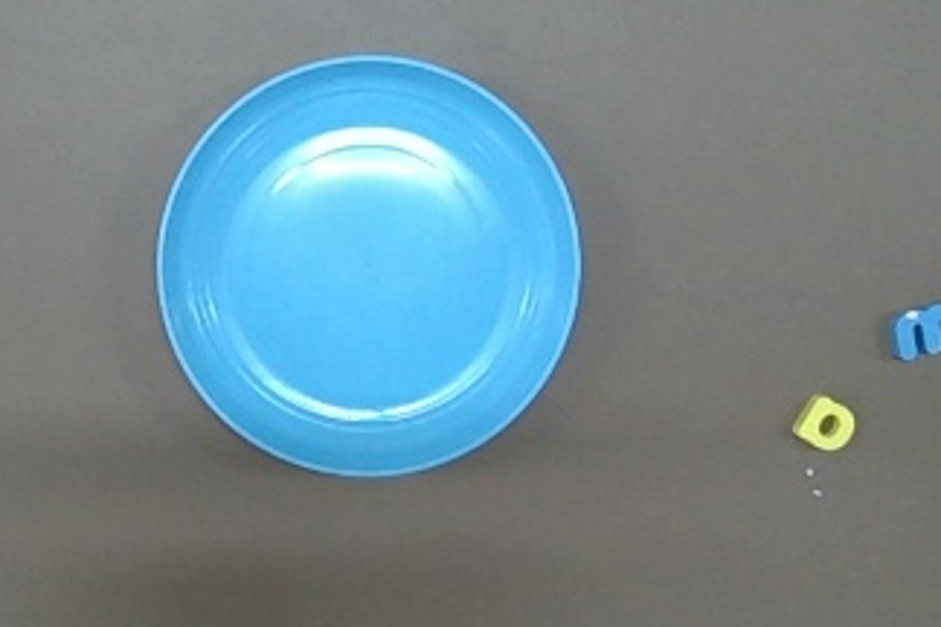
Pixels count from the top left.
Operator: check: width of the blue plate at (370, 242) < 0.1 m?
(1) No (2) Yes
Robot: 1
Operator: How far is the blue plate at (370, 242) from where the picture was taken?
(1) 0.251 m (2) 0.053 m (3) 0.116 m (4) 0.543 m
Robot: 4
